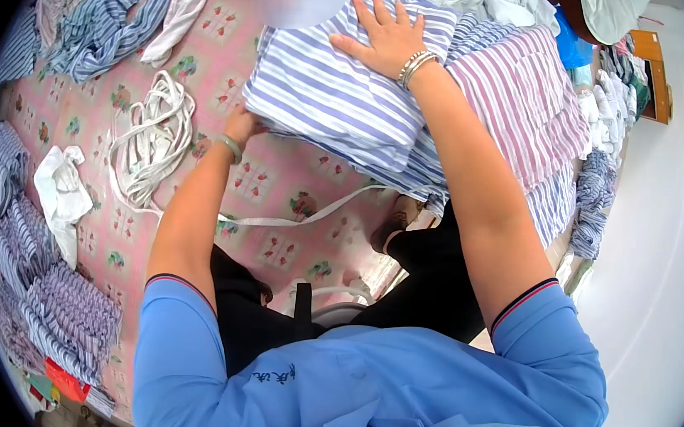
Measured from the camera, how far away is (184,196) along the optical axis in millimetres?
273

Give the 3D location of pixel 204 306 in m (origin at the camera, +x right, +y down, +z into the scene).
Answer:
(-0.143, 0.096, 0.221)

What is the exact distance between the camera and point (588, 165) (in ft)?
3.090

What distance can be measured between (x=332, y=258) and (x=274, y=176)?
0.949 feet

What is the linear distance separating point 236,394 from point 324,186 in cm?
54.9

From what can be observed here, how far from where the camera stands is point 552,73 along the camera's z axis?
294mm

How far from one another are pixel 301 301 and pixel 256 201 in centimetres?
27.5

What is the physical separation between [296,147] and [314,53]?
0.337 metres

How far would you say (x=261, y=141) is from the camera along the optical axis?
0.562 m

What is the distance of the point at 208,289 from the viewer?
26.8 cm

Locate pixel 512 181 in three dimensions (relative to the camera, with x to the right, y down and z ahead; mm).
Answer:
(180, -33, 225)

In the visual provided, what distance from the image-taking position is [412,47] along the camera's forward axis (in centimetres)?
27.0

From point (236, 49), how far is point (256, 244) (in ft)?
1.633

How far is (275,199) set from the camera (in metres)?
0.626

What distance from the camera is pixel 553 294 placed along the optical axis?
16.0cm

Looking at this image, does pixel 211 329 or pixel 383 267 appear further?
pixel 383 267

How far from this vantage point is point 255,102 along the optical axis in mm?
298

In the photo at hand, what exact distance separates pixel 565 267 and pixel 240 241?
193.7 centimetres

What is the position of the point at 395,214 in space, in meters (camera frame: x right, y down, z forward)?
(0.146, 0.003, 0.688)
